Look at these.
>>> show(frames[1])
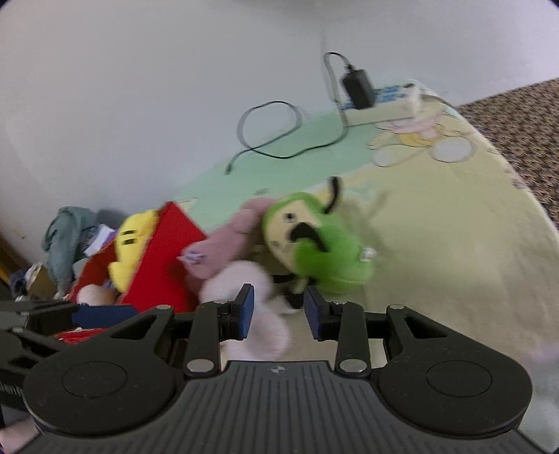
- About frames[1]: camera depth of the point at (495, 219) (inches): 7.5
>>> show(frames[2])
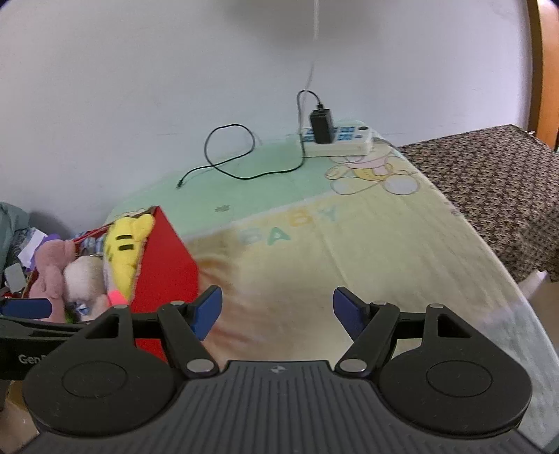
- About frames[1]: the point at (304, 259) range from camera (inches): 9.2
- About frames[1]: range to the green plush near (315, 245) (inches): 8.7
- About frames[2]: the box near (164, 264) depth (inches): 11.1
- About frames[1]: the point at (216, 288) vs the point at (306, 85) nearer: point at (216, 288)
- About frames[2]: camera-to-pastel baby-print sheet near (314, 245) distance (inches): 14.5
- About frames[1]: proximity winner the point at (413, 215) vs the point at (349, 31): point at (413, 215)
